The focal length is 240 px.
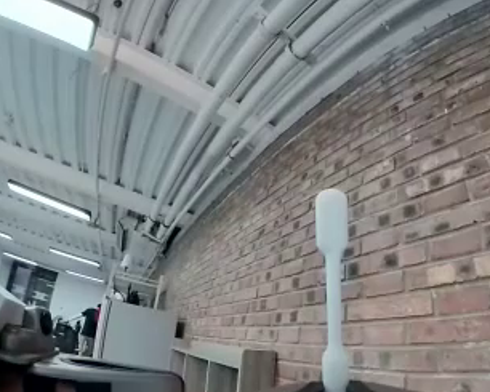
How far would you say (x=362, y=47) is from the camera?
39.45 inches

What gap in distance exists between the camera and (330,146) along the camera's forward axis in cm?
95.6

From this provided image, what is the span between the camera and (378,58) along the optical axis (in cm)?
97.9

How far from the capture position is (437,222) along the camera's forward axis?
16.17 inches

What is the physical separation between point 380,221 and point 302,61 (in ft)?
2.959

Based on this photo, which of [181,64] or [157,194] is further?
[157,194]

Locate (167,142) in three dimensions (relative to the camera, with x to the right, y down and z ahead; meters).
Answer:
(-0.697, -0.478, 2.337)

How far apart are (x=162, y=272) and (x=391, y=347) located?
3.598m

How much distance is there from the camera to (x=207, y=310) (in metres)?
1.386

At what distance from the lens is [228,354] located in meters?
0.698

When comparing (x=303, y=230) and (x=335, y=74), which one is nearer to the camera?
(x=303, y=230)

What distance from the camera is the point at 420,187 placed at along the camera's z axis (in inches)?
19.52

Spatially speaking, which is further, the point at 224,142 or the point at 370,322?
the point at 224,142

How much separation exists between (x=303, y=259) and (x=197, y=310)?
3.537 feet

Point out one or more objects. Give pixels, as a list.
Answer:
- white toothbrush [329,293]

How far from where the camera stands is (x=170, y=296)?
2.500 metres

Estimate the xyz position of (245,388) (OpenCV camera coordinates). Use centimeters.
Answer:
(-3.7, 55.1, 58.9)

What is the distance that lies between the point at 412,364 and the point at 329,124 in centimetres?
98.8
